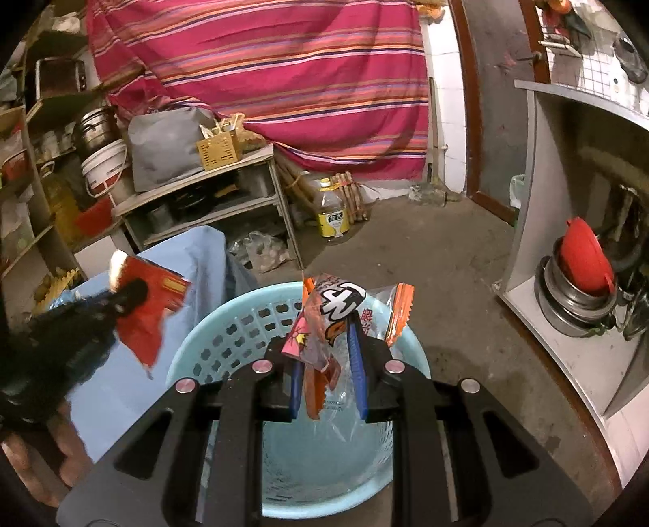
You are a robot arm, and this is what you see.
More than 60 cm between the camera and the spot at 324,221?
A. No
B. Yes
B.
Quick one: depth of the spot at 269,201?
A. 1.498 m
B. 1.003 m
B.
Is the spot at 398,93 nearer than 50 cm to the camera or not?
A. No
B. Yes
A.
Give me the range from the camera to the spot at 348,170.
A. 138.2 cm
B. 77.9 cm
A.
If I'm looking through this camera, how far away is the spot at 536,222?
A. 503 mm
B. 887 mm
A.
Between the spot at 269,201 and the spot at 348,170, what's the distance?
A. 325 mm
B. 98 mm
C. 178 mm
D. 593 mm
D.
